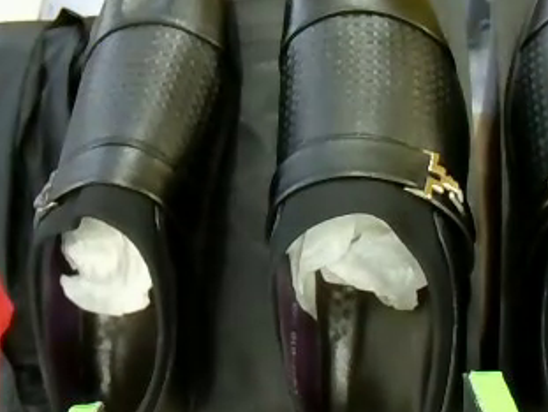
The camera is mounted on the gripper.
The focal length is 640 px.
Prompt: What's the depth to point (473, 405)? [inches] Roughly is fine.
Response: 5 inches

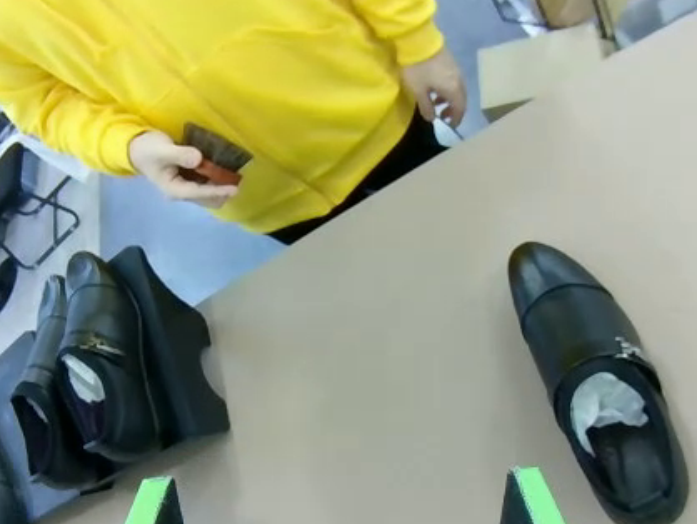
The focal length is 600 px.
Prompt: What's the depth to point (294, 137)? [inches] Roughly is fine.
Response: 32 inches

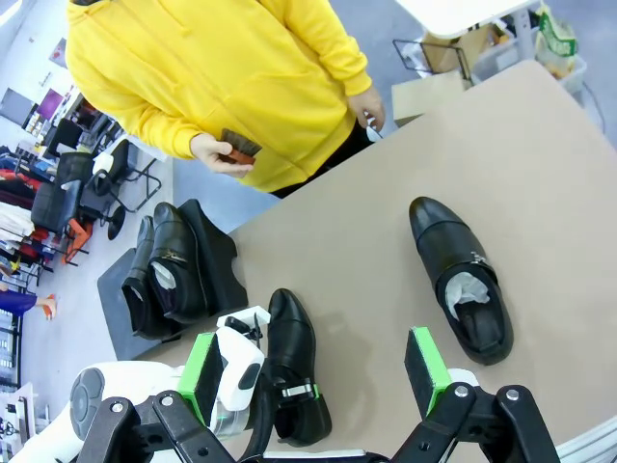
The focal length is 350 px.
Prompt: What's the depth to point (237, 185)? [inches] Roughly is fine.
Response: 90 inches

